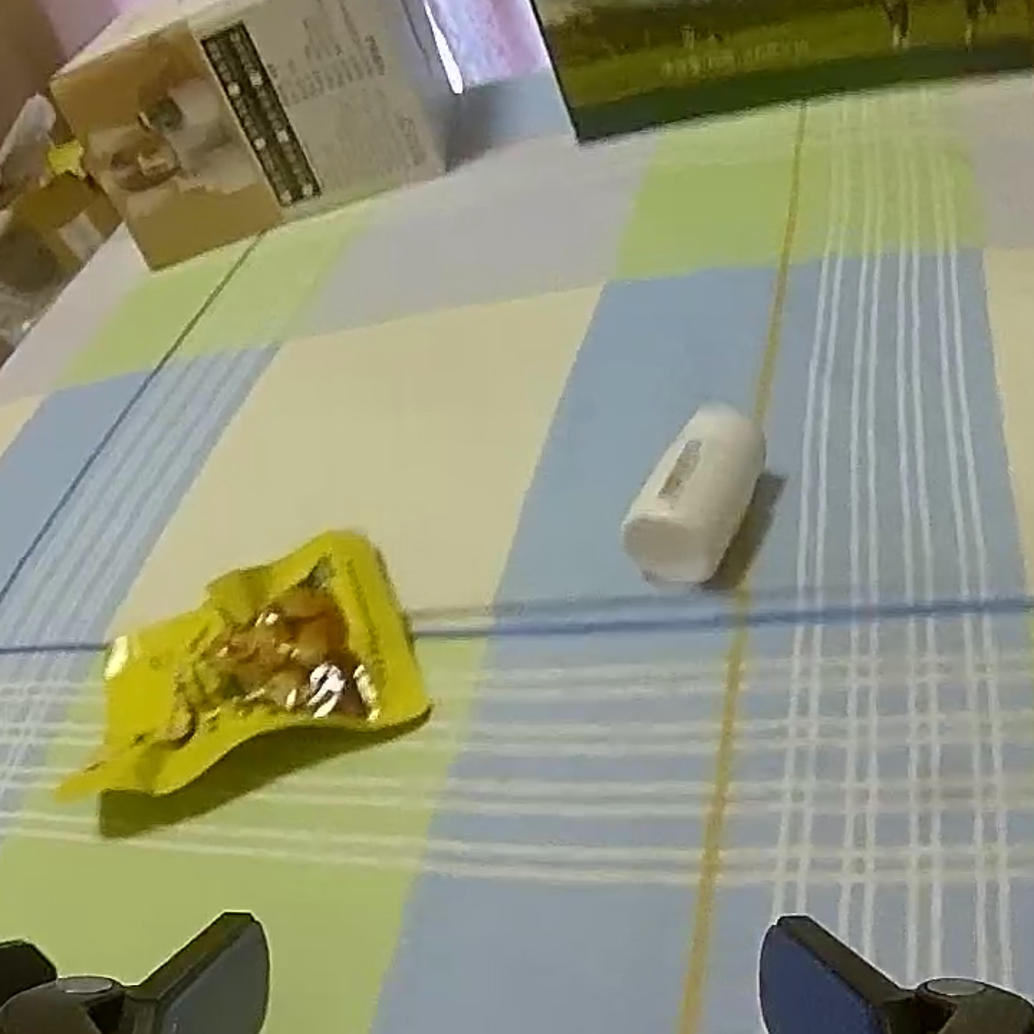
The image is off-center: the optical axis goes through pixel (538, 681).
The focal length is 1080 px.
**Question:** Where is the packet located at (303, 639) located with respect to the camera? Answer as x, y, z in millimetres, with axes x forward, y left, z up.
**Answer:** (303, 60, 11)

